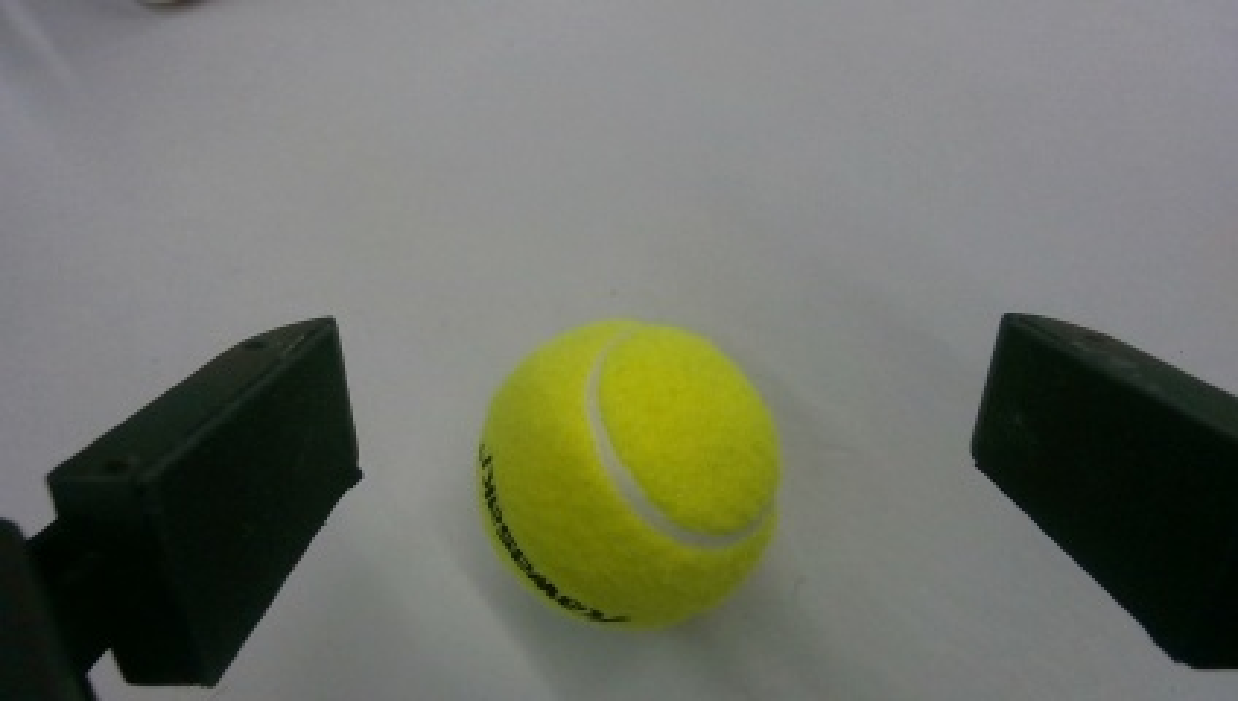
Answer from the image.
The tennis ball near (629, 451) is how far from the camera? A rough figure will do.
5 inches
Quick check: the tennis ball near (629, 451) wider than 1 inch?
Yes
